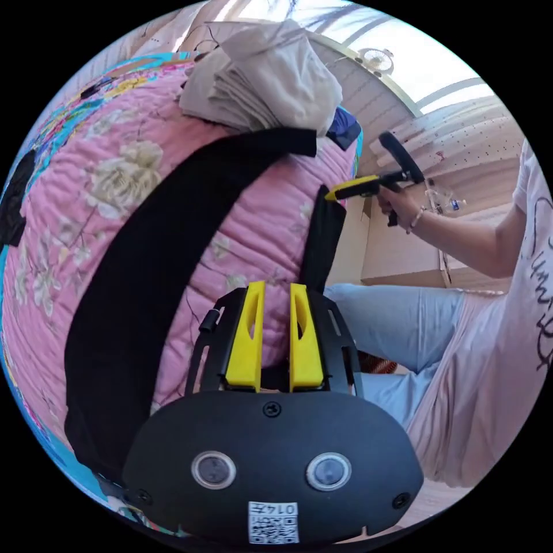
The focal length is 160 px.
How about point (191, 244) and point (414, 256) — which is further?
point (414, 256)

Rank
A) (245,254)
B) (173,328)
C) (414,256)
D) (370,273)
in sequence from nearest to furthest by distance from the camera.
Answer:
1. (173,328)
2. (245,254)
3. (414,256)
4. (370,273)

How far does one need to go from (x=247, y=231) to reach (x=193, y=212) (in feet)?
0.324

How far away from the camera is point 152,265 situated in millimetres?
197

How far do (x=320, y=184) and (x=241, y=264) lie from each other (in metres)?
0.288

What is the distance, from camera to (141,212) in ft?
0.642

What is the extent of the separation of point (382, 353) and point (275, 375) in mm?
291

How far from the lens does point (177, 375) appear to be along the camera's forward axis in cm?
19.4

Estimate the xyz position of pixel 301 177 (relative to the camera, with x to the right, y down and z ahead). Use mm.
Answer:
(51, -244, 335)

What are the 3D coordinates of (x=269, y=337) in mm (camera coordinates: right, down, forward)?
(-18, 99, 271)

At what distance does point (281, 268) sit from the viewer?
29.1 centimetres

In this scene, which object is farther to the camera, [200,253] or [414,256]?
[414,256]

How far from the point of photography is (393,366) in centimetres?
49.8

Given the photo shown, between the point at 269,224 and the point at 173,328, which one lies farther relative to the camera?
the point at 269,224

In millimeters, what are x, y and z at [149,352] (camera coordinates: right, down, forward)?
(-192, 105, 178)

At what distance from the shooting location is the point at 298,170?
334 mm

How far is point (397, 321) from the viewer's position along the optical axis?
302 mm

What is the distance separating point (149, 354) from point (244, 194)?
1.018ft

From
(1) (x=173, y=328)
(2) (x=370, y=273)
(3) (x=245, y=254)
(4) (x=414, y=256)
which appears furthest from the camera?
(2) (x=370, y=273)

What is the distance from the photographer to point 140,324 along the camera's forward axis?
178 millimetres

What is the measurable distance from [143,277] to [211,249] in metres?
0.117

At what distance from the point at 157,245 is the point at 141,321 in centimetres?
11.5

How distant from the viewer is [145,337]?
17.8 cm
